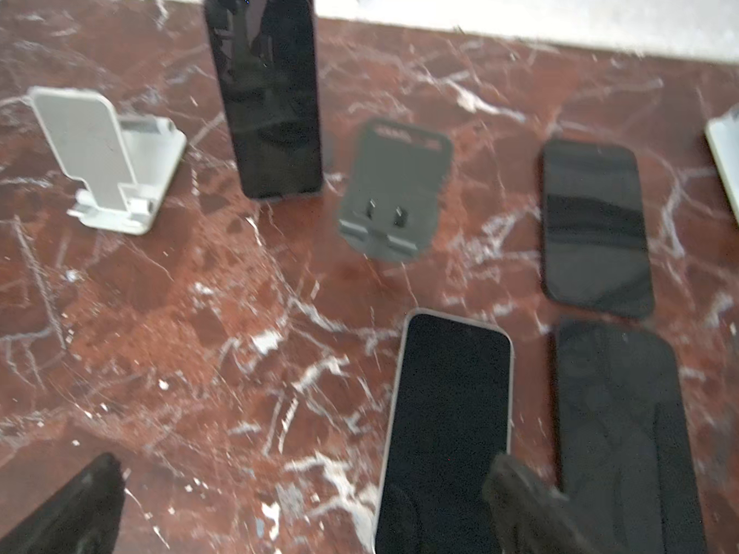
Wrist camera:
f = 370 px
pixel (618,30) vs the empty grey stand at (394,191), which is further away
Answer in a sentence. Of pixel (618,30) and the empty grey stand at (394,191), the more remote from the camera is pixel (618,30).
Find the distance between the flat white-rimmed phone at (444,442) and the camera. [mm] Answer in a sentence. The flat white-rimmed phone at (444,442) has a depth from the camera of 249 millimetres.
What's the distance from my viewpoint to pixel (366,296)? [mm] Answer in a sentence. Relative to the camera, pixel (366,296) sits at a depth of 289 millimetres.
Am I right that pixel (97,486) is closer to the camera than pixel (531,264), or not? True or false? true
